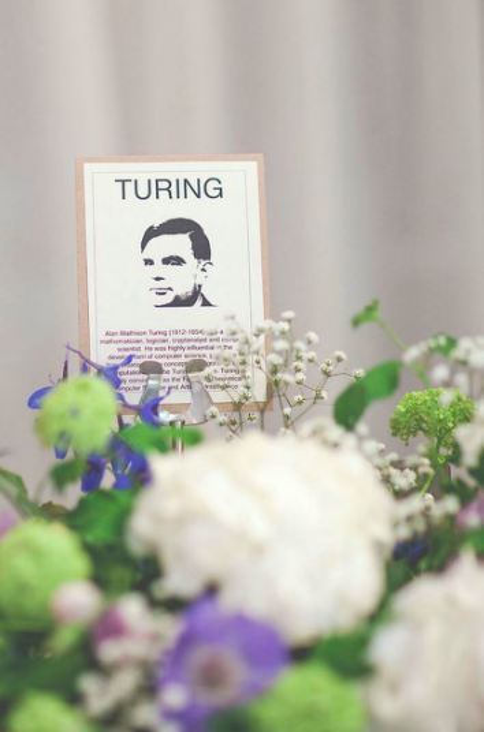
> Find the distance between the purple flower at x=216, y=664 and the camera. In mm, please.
640 millimetres.
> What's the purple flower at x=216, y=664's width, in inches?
2.6 inches.
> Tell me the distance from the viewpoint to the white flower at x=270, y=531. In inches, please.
25.9 inches.
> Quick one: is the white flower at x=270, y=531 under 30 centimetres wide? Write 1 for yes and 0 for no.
1
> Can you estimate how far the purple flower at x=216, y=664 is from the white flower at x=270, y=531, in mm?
69 millimetres.
